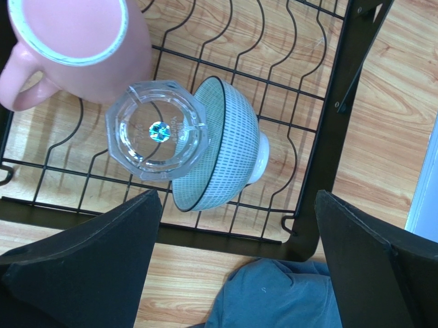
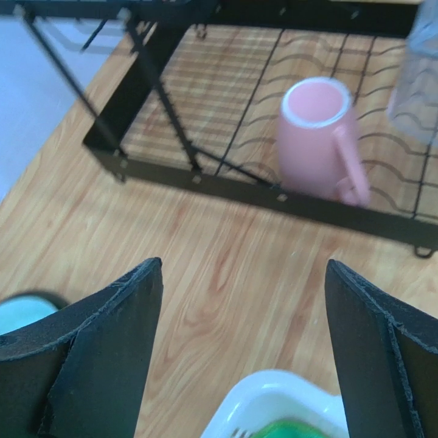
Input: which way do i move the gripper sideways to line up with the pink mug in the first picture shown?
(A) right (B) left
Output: B
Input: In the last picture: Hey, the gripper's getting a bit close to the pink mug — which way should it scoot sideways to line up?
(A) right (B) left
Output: A
